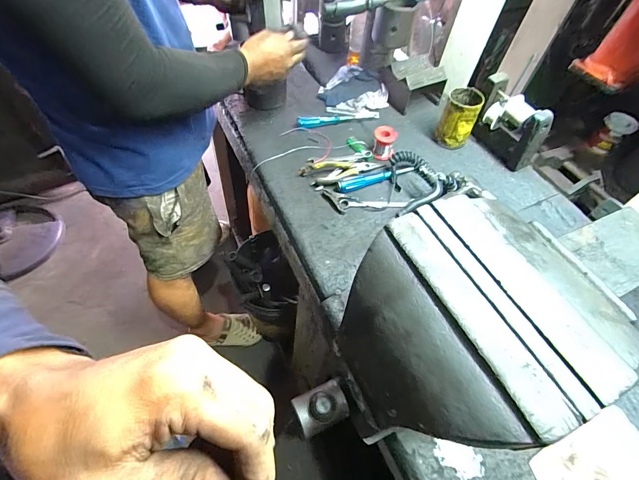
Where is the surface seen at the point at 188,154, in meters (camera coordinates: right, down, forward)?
(-0.278, -0.181, 0.707)

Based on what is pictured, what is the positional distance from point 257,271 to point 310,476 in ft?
2.33

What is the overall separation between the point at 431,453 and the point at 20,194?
197.4 cm

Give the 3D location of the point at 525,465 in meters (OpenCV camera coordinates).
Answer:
(0.267, 0.293, 0.432)

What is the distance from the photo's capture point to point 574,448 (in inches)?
17.37

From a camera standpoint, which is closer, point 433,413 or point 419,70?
point 433,413

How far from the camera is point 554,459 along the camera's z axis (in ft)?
1.42

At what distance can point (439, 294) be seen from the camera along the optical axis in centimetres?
26.6

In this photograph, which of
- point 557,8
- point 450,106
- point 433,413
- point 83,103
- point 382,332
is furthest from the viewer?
point 557,8

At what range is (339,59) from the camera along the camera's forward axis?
1.03m

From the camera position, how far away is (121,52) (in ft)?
1.38

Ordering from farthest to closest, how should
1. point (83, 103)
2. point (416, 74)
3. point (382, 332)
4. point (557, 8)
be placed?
point (557, 8) → point (416, 74) → point (83, 103) → point (382, 332)

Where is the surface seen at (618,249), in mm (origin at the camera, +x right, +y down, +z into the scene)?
(413, 13, 460)

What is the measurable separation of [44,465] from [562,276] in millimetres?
373

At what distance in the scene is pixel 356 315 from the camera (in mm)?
309

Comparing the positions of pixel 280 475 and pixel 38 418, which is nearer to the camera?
pixel 38 418

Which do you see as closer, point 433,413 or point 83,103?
point 433,413

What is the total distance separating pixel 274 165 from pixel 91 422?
64.6cm

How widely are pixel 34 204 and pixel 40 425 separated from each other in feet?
6.41

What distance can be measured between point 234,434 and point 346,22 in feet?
3.54

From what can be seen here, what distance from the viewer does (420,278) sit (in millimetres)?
280

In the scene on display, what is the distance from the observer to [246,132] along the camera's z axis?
814 mm

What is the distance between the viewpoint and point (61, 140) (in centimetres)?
58.0
